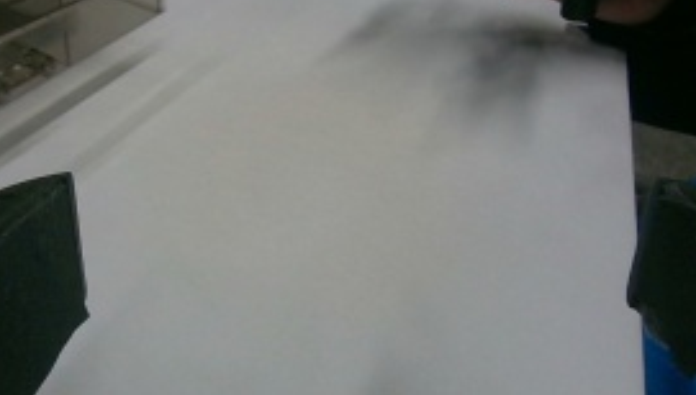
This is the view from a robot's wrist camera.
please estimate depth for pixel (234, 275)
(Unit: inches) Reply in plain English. 8.4 inches from the camera.
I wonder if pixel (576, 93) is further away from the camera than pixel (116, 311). yes
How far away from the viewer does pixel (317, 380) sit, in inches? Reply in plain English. Depth: 7.4 inches.
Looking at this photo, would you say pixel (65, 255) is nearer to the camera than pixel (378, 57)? yes
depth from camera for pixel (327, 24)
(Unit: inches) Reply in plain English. Somewhere near 15.8 inches.
